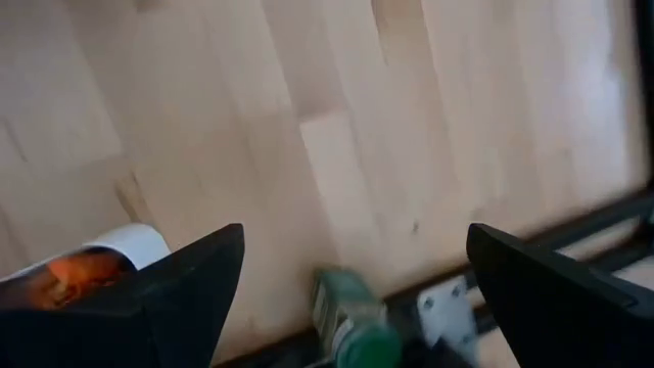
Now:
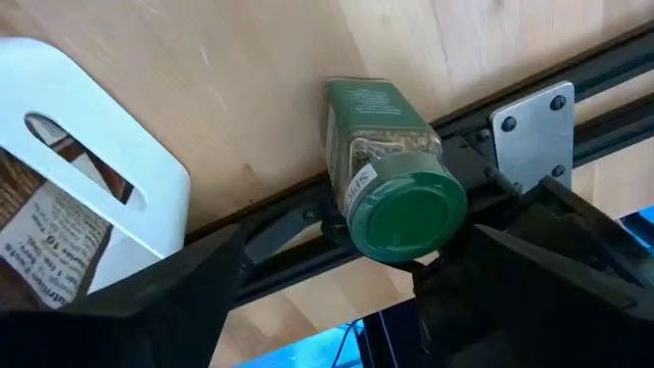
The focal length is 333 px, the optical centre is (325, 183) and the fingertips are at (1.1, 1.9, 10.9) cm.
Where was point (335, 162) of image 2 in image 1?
[324, 320]
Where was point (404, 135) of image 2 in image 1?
[365, 306]
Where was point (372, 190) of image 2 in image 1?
[350, 337]
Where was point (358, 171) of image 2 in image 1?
[340, 324]
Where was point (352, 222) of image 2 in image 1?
[337, 356]
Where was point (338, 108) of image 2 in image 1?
[328, 287]
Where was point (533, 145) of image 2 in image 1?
[445, 319]
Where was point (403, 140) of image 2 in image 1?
[365, 309]
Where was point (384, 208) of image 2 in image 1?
[356, 348]
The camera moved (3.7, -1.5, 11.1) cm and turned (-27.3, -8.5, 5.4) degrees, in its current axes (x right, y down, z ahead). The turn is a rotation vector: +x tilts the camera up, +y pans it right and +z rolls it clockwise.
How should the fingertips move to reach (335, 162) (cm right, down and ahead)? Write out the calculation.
Match in image 1: (324, 320)
Lens distortion: small
Without the rotation = (324, 320) rotated by (27.3, 8.5, -5.4) degrees = (378, 152)
Parallax in x = 378 - 335 = 43 px
Pixels from centre = 378 - 325 = 53 px
Depth = (focal length · move right - pixels from centre · move ahead) / parallax = (333 · 3.7 - 53 · 11.1) / 43 = (1232.1 - 588.3) / 43 = 643.8 / 43 = 15.0 cm
Right of the camera = (x - centre x) · depth / focal length = (335 - 325) · 15.0 / 333 = 0.5 cm
Down from the camera = (y - centre y) · depth / focal length = (162 - 183) · 15.0 / 333 = -0.9 cm
From the fingertips = (right, down, depth) - fingertips = (0.5, -0.9, 15.0) - (1.1, 1.9, 10.9) = (-0.6, -2.8, 4.1) cm
Between the fingers? no
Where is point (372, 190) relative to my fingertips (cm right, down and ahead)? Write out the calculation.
Match in image 1: (350, 337)
Lens distortion: small
Without the rotation = (350, 337) rotated by (27.3, 8.5, -5.4) degrees = (403, 165)
Parallax in x = 403 - 372 = 31 px
Pixels from centre = 403 - 325 = 78 px
Depth = (focal length · move right - pixels from centre · move ahead) / parallax = (333 · 3.7 - 78 · 11.1) / 31 = (1232.1 - 865.8) / 31 = 366.3 / 31 = 11.8 cm
Right of the camera = (x - centre x) · depth / focal length = (372 - 325) · 11.8 / 333 = 1.7 cm
Down from the camera = (y - centre y) · depth / focal length = (190 - 183) · 11.8 / 333 = 0.2 cm
From the fingertips = (right, down, depth) - fingertips = (1.7, 0.2, 11.8) - (1.1, 1.9, 10.9) = (0.6, -1.7, 0.9) cm
Between the fingers? maybe
